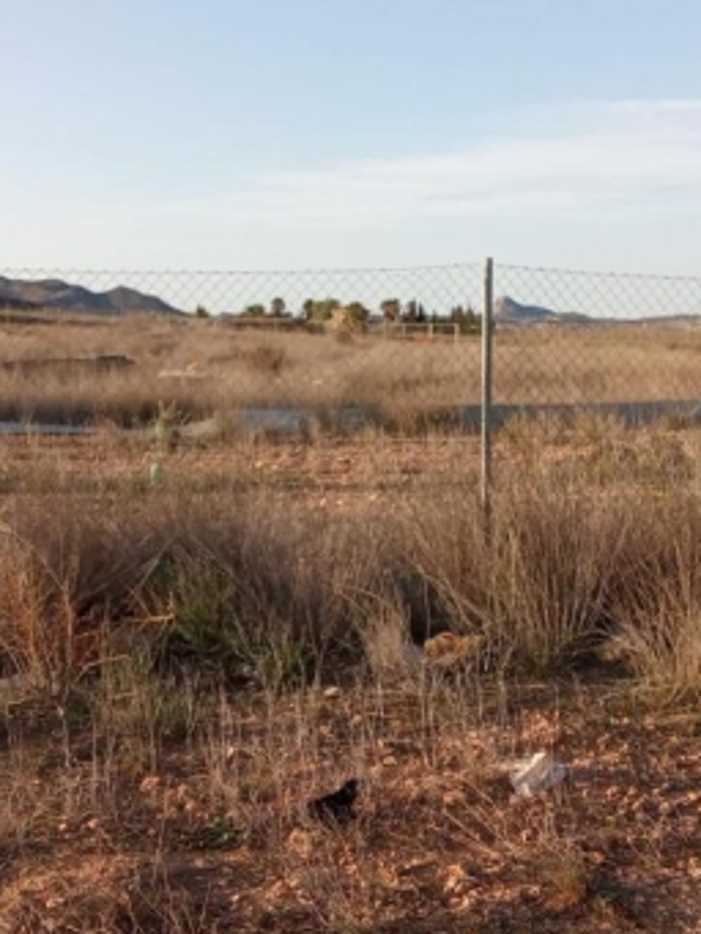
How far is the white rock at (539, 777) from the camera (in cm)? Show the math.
Endpoints: (514, 794), (565, 762)
Actual size ≈ 22.6 cm
Apparent size = √((565 - 514)² + (794 - 762)²) = 60 px
Focal length ≈ 1270 px
Distance from the camera = focal length × actual size / apparent size = 1270 × 22.6 / 60 = 478.4 cm
